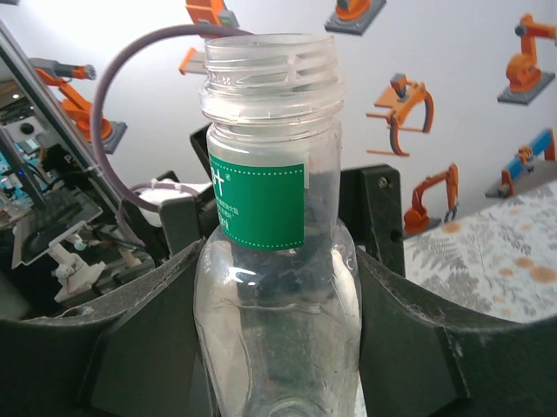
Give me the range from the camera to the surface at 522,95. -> 0.749 metres
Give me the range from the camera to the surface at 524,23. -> 0.679 metres
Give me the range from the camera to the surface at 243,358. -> 0.116 metres
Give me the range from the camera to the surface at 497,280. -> 0.626 metres
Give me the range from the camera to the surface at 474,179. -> 0.839 metres
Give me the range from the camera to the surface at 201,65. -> 0.669 metres
